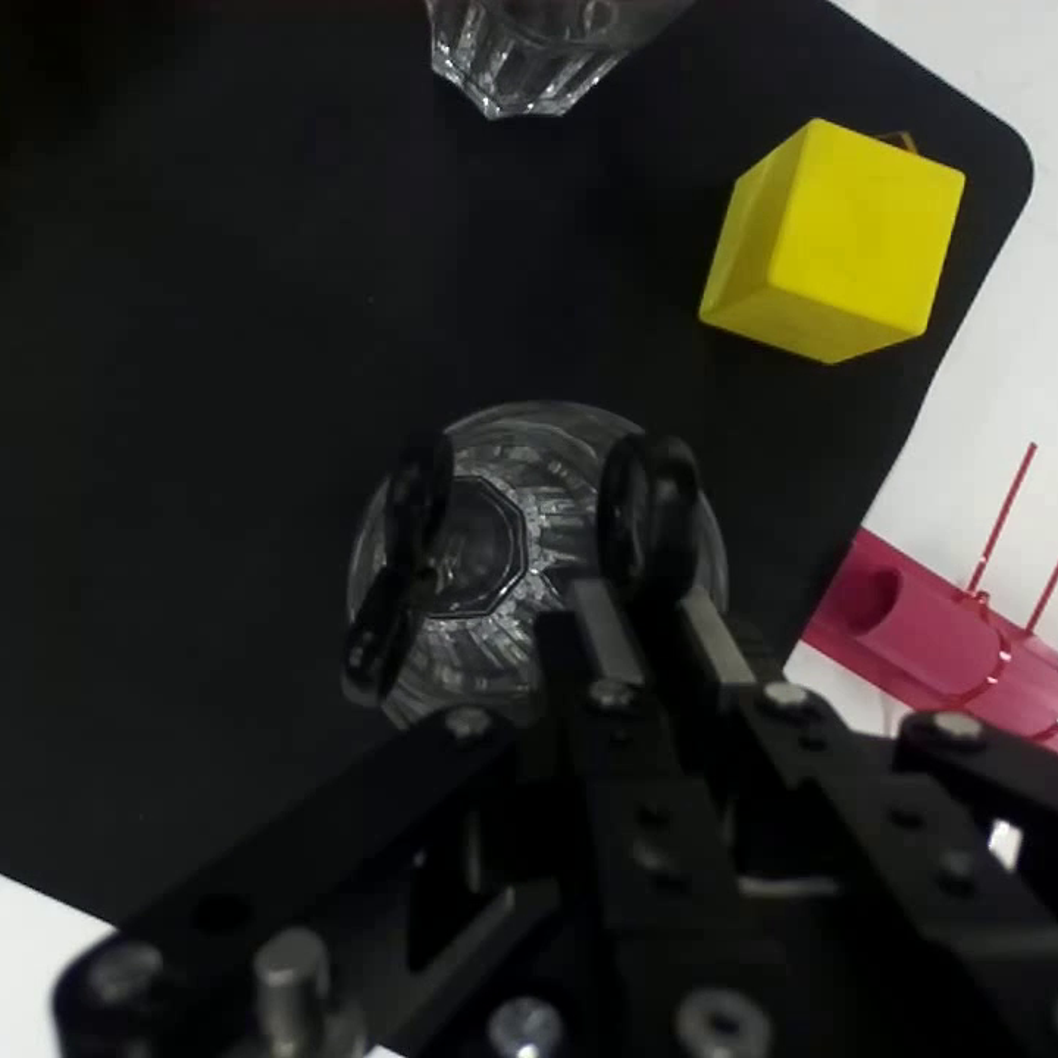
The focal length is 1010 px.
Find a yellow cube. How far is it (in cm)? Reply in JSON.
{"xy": [845, 203], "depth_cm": 28.0}
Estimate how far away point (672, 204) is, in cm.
32.7
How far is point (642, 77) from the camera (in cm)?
32.3
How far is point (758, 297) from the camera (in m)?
0.290
